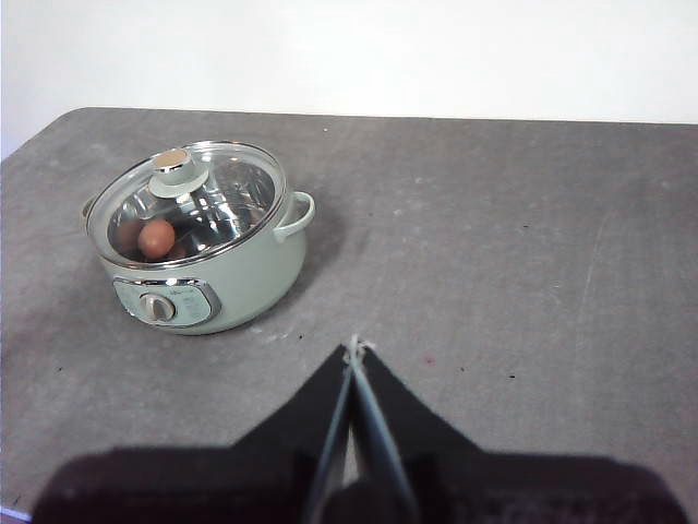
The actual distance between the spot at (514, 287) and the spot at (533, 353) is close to 9 cm.
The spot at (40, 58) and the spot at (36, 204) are 40 cm apart.
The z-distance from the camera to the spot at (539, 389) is 51 cm.
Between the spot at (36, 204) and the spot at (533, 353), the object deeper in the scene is the spot at (36, 204).
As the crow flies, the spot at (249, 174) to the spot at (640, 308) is 50 cm.
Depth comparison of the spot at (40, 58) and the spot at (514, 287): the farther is the spot at (40, 58).
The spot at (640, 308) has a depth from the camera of 56 cm.
